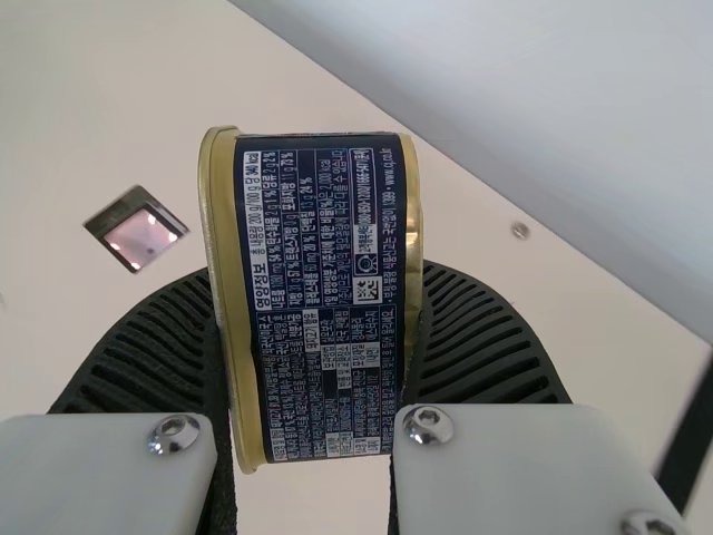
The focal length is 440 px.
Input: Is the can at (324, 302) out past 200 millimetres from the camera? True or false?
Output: False.
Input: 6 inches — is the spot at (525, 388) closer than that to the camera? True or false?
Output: True.
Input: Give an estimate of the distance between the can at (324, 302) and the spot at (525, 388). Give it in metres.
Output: 0.044 metres.
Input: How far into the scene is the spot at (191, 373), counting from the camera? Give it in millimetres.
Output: 81 millimetres.
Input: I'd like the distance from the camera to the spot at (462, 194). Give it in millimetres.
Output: 374 millimetres.
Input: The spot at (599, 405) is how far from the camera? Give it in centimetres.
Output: 30.4 centimetres.
